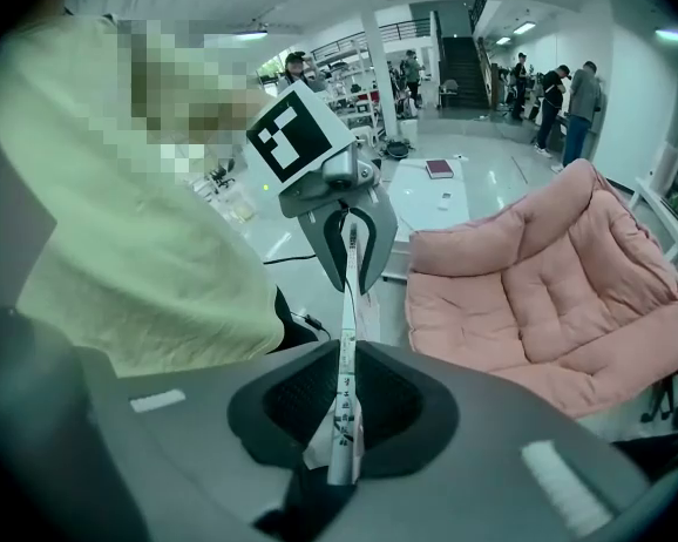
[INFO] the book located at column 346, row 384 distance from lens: 10.1cm
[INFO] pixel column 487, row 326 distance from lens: 49.5cm
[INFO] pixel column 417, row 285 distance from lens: 64.7cm
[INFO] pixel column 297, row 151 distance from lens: 12.6cm
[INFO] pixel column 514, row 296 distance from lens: 47.3cm
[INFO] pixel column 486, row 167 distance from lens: 172.1cm
